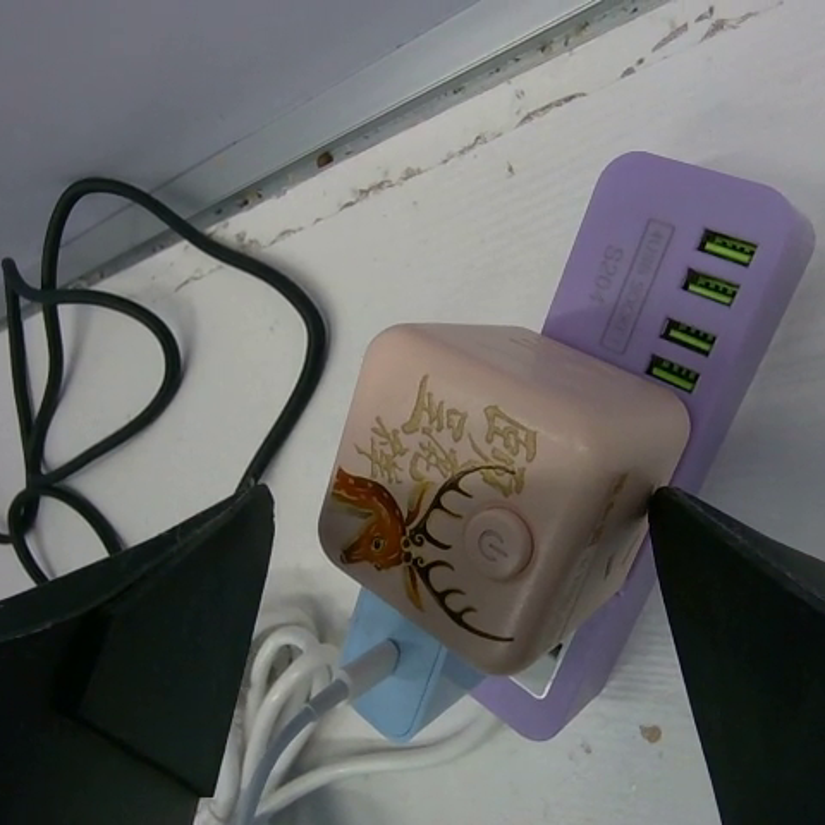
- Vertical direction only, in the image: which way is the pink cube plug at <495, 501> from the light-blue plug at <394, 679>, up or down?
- up
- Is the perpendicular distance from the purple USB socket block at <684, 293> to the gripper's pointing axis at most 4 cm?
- no
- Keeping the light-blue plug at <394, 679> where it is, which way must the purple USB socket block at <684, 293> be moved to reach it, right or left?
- left
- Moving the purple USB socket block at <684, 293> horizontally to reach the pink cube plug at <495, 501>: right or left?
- left
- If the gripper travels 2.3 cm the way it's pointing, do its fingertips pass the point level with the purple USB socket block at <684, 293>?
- no
